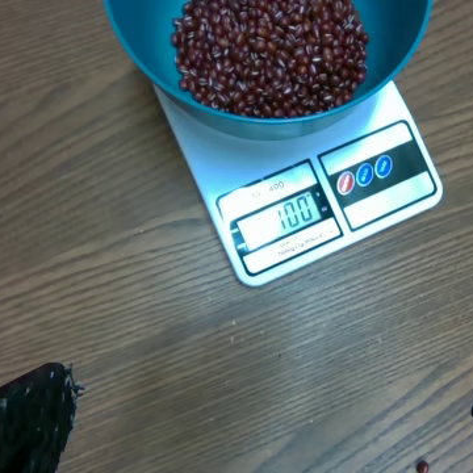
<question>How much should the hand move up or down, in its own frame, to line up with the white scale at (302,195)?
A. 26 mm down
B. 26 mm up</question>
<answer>A.</answer>
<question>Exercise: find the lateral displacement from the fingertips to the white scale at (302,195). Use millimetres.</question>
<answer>13 mm to the right</answer>
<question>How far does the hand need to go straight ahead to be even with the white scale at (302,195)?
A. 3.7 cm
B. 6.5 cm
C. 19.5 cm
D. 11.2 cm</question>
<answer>C.</answer>
